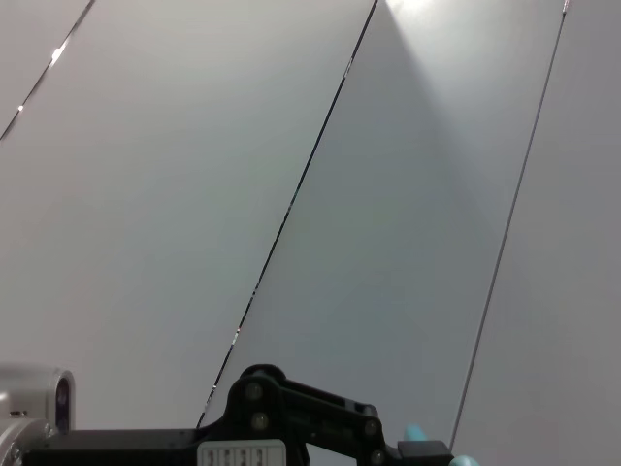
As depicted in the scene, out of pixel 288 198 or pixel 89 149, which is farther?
pixel 288 198

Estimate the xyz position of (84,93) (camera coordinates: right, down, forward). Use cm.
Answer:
(-29.5, -17.9, 75.2)

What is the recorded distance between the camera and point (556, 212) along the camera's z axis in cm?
62.4

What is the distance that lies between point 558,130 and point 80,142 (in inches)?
22.75

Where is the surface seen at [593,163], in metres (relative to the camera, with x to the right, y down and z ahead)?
(0.290, -0.074, 0.623)

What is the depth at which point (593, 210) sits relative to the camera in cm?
59.6

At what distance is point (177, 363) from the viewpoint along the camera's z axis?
82.4 centimetres

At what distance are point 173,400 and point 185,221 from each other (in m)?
0.25

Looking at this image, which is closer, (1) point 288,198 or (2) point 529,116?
(2) point 529,116

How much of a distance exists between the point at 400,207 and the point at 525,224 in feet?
0.62

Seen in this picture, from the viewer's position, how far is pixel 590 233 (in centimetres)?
58.5

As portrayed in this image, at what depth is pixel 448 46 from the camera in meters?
0.90

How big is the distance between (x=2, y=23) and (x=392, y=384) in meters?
0.61

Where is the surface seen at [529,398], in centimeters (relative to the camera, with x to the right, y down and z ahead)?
(19.4, 15.0, 54.2)

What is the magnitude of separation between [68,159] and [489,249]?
0.52 meters

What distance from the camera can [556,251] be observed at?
0.60 meters

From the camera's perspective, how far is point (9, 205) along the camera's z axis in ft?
2.27

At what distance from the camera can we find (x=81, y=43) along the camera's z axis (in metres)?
0.75

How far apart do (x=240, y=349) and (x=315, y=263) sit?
16.8cm

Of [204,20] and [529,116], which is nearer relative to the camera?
[529,116]

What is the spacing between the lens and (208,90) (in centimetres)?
86.9
